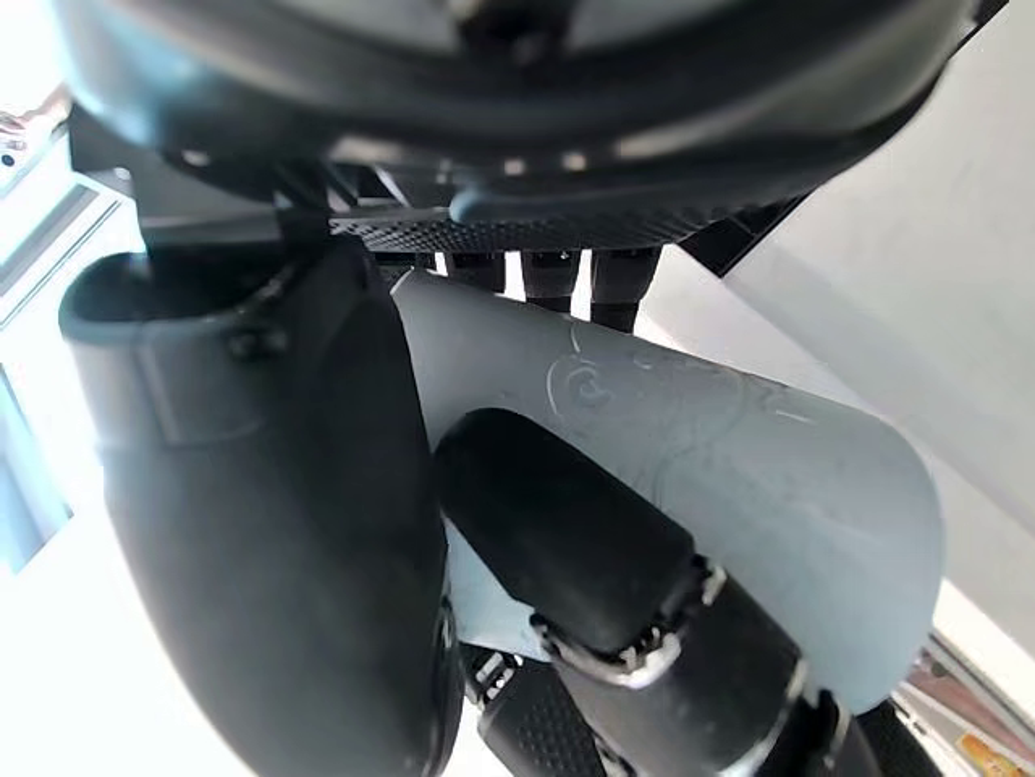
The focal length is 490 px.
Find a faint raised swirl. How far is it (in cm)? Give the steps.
Location: (586, 384)
Edge pixels: (569, 355), (584, 409)
Span in the image = sqrt((584 - 569)**2 + (409 - 355)**2) = 56 px
Physical span ~ 1.1 cm
Depth = focal length * physical span / span in the image = 490 * 1.1 / 56 = 9.6 cm
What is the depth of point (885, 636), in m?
0.089
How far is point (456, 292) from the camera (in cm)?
9.7
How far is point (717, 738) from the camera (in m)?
0.066
